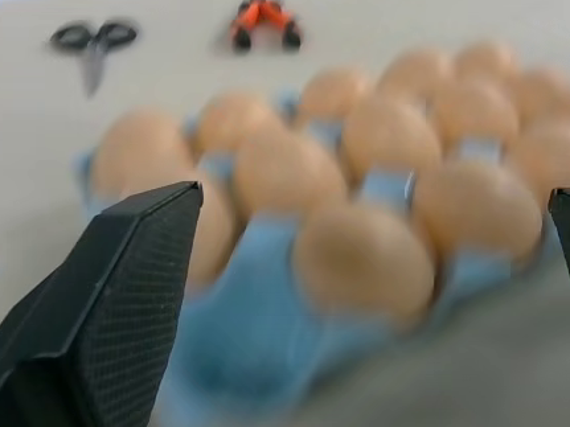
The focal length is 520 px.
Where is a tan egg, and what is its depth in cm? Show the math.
Position in the image: (360, 259)
Edge pixels: (293, 248), (434, 274)
Apparent size = √((434 - 293)² + (274 - 248)²) = 143 px
Real size ≈ 4.3 cm
Depth = focal length · real size / apparent size = 520 · 4.3 / 143 = 15.6 cm
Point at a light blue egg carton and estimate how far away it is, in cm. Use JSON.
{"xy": [251, 352], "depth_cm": 14.3}
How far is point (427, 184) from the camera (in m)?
0.177
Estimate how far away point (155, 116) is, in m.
0.211
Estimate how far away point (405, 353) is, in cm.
16.8
